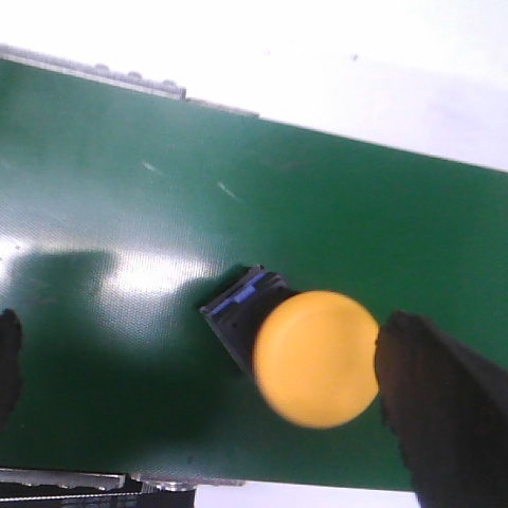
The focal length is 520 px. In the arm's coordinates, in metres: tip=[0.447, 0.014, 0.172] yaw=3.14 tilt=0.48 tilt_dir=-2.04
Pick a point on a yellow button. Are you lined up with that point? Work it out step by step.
Yellow button: pixel (314, 346)
Spot straight below the gripper: (143, 328)
Gap right in the image ≈ 0.044 m
Gap up in the image ≈ 0.002 m
Image right, in the arm's axes = (cos(yaw), sin(yaw)) = (cos(3.14), sin(3.14)) = (-1.000, 0.002)
Image up, in the arm's axes = (-sin(yaw), cos(yaw)) = (-0.002, -1.000)
Move = gap right · image right + gap up · image up = 0.044 · (-1.000, 0.002) + 0.002 · (-0.002, -1.000) = (-0.044, -0.002) m
Target = tip + move = (0.447, 0.014) + (-0.044, -0.002) = (0.403, 0.012) m
Length of the move = √((-0.044)² + (-0.002)²) = 0.044 m
Lined up (within 0.02 m)? 0.044 ≥ 0.02, so no
